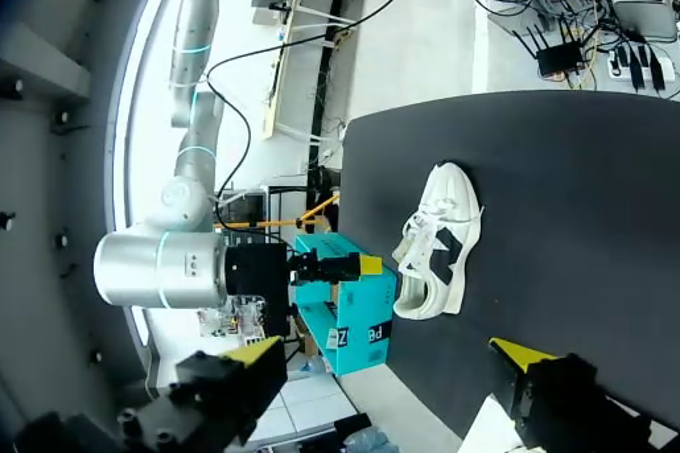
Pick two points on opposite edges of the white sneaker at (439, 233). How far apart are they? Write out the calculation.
Actual size ~ 27.7 cm
Edge pixels: (417, 318), (457, 165)
Size in pixels = sqrt((457 - 417)**2 + (318 - 165)**2) = 158 px
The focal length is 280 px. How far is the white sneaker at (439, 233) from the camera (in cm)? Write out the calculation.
Depth = focal length * actual size / size in pixels = 280 * 27.7 / 158 = 49.1 cm
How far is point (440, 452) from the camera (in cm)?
167.6
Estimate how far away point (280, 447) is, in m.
2.237
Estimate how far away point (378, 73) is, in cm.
211.0
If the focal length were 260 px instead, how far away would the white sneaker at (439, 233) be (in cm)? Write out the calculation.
Depth = focal length * actual size / size in pixels = 260 * 27.7 / 158 = 45.6 cm
